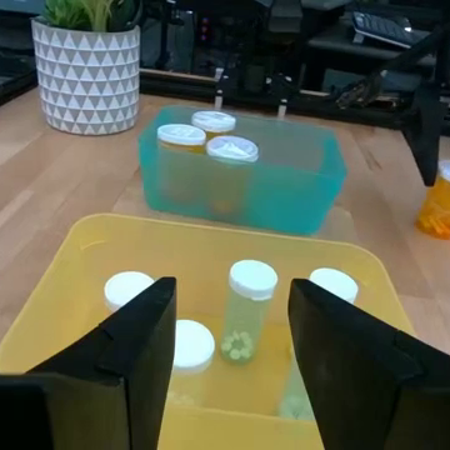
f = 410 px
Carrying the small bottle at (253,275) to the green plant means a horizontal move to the left in the frame.
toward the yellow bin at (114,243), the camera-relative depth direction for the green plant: closer
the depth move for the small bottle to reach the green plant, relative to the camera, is farther
